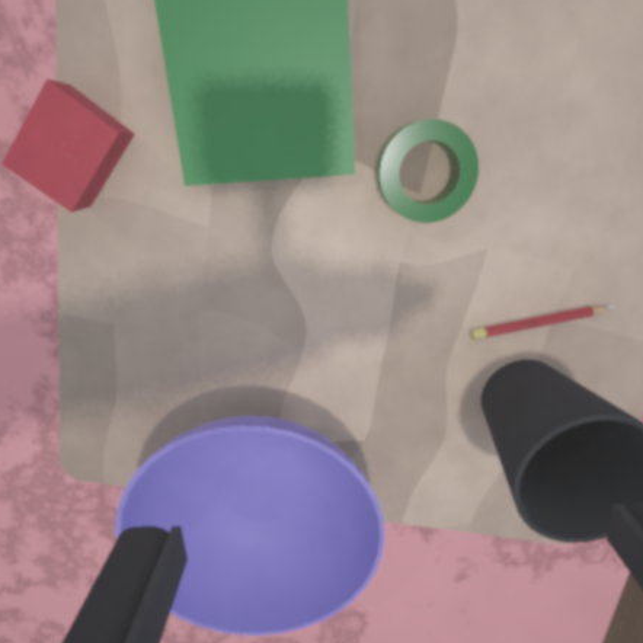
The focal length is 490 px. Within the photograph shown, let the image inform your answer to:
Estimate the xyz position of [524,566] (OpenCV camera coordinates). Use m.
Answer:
(0.159, 0.192, 0.374)

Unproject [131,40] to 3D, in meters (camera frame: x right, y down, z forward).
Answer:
(-0.096, -0.142, 0.252)

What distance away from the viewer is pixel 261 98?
25.4 cm

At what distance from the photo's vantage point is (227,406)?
0.323 meters

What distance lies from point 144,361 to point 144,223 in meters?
0.087

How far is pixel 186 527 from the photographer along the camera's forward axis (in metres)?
0.336

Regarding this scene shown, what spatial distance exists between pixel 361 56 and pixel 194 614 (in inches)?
13.76

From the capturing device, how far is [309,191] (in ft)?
0.910

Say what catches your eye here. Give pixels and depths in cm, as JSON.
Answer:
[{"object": "bowl", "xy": [259, 524], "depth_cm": 35.1}, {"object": "block", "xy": [67, 146], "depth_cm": 24.6}, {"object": "pencil", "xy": [536, 322], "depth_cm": 29.8}, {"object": "cup", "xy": [573, 458], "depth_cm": 29.2}, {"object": "tile", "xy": [259, 76], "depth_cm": 25.1}]

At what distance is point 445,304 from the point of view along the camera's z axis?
0.301 metres

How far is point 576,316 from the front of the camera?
0.974 feet

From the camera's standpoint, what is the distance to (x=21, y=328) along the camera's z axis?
30.4cm

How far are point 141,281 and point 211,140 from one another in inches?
3.67

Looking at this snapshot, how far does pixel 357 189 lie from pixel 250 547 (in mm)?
259

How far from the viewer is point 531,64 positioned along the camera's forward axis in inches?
10.10

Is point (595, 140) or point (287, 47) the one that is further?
point (595, 140)
